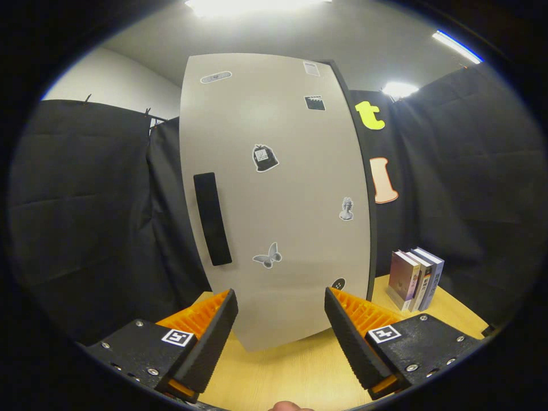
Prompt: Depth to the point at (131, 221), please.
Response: about 76.6 cm

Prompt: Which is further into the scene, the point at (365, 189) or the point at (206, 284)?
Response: the point at (206, 284)

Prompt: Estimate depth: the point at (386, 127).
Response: about 95.0 cm

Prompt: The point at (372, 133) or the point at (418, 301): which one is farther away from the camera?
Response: the point at (372, 133)

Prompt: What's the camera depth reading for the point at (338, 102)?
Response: about 28.7 cm

